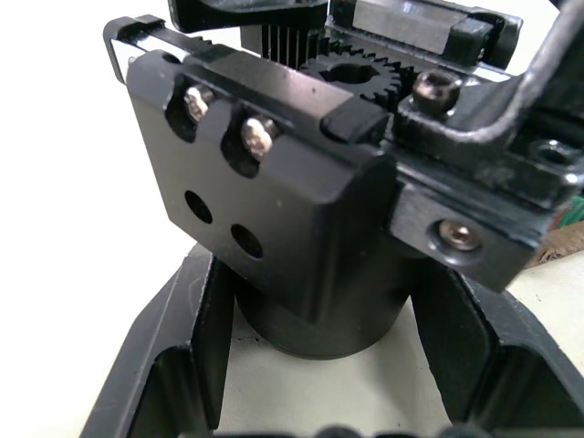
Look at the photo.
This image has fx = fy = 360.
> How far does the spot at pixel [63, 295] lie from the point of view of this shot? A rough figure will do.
9 centimeters
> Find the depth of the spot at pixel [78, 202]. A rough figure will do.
11 centimeters
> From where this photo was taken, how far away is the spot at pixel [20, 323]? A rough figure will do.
9 centimeters
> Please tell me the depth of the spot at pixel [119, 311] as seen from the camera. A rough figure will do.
9 centimeters
